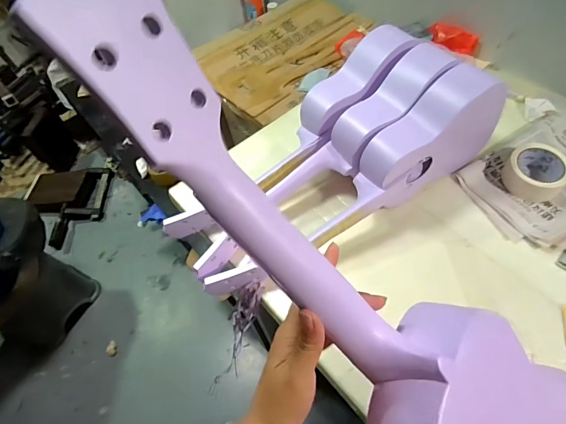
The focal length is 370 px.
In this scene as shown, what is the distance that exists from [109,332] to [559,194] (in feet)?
4.603

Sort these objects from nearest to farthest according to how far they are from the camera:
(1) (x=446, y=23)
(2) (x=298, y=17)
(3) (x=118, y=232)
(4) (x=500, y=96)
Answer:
(4) (x=500, y=96) → (1) (x=446, y=23) → (2) (x=298, y=17) → (3) (x=118, y=232)

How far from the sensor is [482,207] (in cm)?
66.4

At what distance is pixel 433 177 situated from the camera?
67.7cm

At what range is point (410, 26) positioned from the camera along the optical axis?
95.4 cm

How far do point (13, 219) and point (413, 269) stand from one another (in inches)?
45.27

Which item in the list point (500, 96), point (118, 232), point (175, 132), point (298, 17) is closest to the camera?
point (175, 132)

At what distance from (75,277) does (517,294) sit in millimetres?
1362

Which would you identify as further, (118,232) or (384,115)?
(118,232)

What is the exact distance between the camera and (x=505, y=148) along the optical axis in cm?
70.1

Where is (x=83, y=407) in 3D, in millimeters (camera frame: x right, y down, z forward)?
(-644, 635, 1255)

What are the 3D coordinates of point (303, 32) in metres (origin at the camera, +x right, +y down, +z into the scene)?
(0.062, -0.531, 1.072)

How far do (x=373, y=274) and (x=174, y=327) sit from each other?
38.48 inches

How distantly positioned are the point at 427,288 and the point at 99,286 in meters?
1.290

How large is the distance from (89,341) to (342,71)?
4.174ft

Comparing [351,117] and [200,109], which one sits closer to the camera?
[200,109]

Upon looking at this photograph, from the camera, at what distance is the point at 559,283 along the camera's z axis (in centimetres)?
57.0

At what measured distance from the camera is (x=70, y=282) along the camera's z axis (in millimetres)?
1338

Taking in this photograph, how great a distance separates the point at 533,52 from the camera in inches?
32.63

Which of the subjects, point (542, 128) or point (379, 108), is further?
point (542, 128)

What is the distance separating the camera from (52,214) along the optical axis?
1583mm

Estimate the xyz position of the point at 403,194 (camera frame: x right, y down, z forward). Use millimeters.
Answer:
(213, -31, 644)

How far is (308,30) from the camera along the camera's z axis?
1075mm
